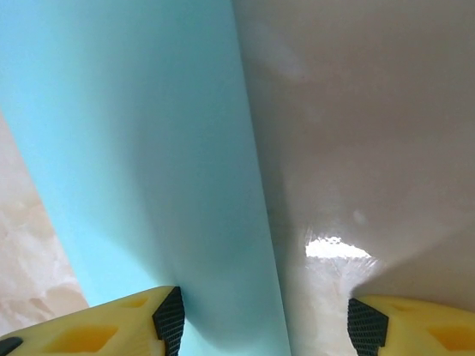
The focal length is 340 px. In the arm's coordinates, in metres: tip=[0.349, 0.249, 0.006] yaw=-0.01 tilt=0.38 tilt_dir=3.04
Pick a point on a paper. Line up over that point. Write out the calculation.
Paper: at (142, 136)
Spot straight below the gripper: (273, 301)
Gap right in the image ≈ -0.033 m
Gap up in the image ≈ 0.046 m
Image right, in the arm's axes = (cos(yaw), sin(yaw)) = (cos(-0.01), sin(-0.01)) = (1.000, -0.010)
Image up, in the arm's axes = (-sin(yaw), cos(yaw)) = (0.010, 1.000)
Move = gap right × image right + gap up × image up = -0.033 × (1.000, -0.010) + 0.046 × (0.010, 1.000) = (-0.033, 0.046) m
New position = tip + move = (0.349, 0.249) + (-0.033, 0.046) = (0.316, 0.295) m
Length of the move = √((-0.033)² + 0.046²) = 0.057 m
Lined up before moving (within 0.02 m)? 0.057 ≥ 0.02, so no
